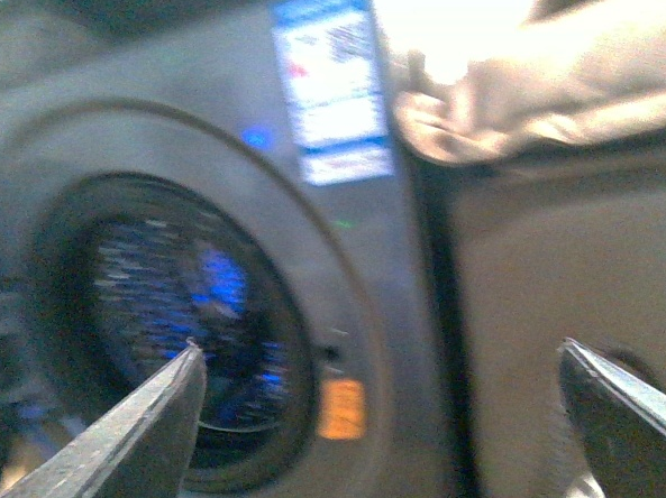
Any idea how far the surface at (66, 494) is from the surface at (348, 407)? 361 millimeters.
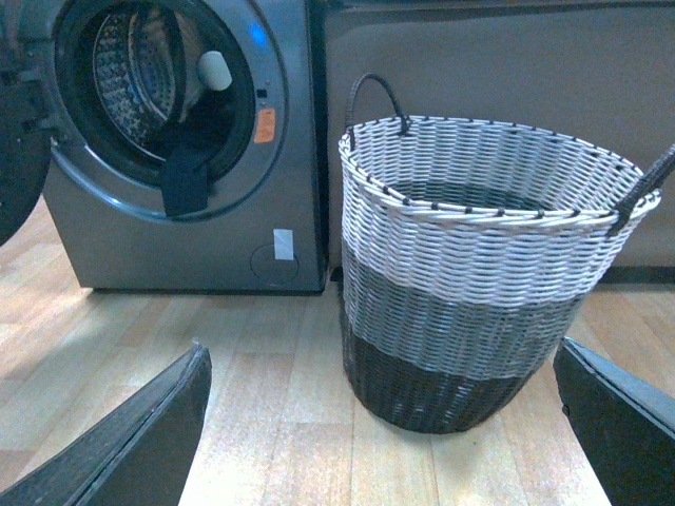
Any idea how far the surface at (285, 130) is from the surface at (269, 97)? 63 millimeters.
